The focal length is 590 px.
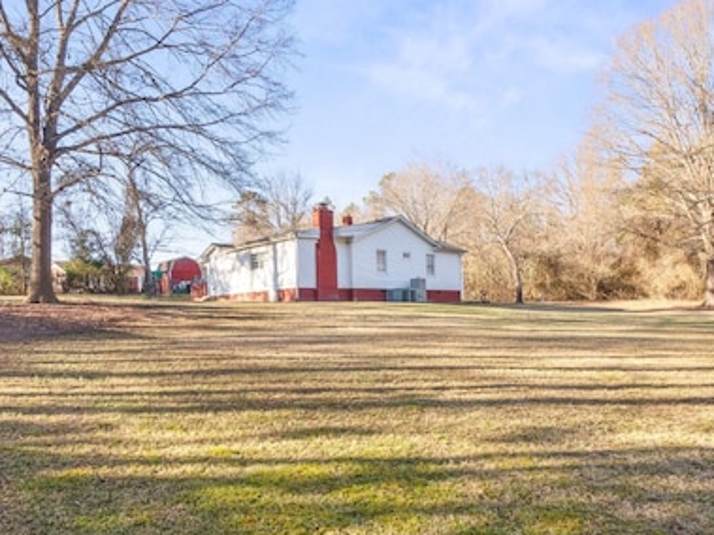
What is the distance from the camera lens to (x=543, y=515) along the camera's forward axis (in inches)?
114

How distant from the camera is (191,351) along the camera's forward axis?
826 cm

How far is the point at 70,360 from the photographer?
23.9ft

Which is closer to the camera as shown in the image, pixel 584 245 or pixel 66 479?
pixel 66 479

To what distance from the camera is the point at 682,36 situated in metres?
26.0

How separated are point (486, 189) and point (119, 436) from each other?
35.6 metres

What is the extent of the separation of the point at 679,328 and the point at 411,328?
6.76m

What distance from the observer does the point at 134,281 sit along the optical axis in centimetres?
3973

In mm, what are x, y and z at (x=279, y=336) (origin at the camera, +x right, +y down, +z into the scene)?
(-1389, 1245, 10523)

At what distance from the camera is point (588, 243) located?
33330 millimetres

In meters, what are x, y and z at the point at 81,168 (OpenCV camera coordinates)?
(-6.18, -2.19, 13.27)

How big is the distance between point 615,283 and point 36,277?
30552 millimetres

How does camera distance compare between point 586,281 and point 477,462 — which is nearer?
point 477,462

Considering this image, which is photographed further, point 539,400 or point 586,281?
point 586,281

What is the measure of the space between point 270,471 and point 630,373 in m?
5.18

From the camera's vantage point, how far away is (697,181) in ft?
82.3

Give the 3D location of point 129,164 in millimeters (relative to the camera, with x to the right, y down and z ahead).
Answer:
(-5059, -2249, 13154)

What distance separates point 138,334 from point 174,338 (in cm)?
78

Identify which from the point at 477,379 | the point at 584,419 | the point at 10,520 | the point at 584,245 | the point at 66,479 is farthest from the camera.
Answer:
the point at 584,245

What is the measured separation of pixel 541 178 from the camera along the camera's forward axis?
36375mm

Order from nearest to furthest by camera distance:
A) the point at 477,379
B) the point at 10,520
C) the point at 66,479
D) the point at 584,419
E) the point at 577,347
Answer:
1. the point at 10,520
2. the point at 66,479
3. the point at 584,419
4. the point at 477,379
5. the point at 577,347

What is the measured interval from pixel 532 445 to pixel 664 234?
29099 millimetres

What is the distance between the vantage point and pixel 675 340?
1138 centimetres
